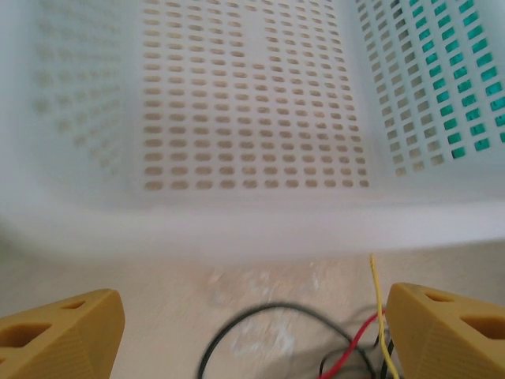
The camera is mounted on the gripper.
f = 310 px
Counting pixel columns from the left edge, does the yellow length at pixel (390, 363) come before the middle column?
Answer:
No
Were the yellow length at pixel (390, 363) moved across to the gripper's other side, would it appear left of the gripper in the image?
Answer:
Yes
